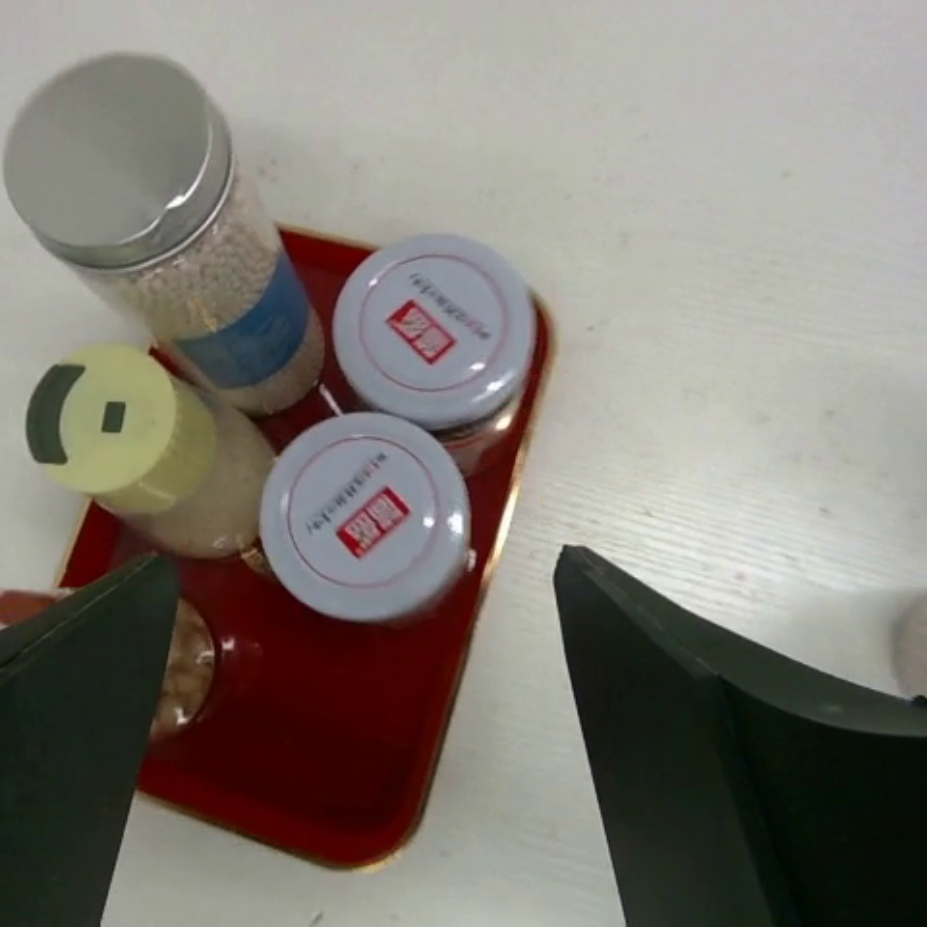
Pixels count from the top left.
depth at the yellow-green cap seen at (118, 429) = 22.3 centimetres
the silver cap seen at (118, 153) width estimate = 5.7 centimetres
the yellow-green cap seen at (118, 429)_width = 5.7 centimetres
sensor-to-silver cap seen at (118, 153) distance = 19.3 centimetres
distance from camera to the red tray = 30.0 centimetres
